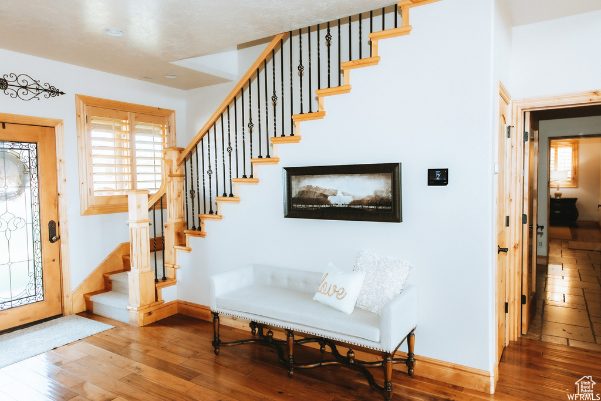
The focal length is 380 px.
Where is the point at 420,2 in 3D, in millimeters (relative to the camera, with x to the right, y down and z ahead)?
(884, -1456, 2783)

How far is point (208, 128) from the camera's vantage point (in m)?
4.09

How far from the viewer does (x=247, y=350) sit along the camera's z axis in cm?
343

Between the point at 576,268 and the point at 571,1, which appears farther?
the point at 576,268

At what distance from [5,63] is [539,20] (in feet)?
16.7

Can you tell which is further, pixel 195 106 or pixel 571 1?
pixel 195 106

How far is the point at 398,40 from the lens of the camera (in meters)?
2.91

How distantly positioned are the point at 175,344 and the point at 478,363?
2605mm

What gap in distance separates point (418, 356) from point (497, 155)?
1.65 m

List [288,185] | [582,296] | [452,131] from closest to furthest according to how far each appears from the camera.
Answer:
[452,131]
[288,185]
[582,296]

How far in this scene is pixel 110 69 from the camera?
4.59m

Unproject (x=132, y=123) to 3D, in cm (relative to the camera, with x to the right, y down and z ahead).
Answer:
(-222, -103, 502)

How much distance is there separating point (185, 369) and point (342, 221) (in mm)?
1776

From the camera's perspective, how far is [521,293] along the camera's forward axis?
361cm

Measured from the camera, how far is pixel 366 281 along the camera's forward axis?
2.90 m

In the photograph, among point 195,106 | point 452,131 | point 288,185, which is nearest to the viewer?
point 452,131

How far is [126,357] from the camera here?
3291 millimetres

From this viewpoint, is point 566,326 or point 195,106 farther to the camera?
point 195,106

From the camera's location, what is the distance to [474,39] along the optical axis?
104 inches

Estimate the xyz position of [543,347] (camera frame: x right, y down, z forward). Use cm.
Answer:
(215, 131, 335)

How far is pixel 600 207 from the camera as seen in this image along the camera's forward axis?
10.4m

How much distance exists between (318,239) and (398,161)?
99cm

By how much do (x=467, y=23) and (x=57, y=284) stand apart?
4.81 metres
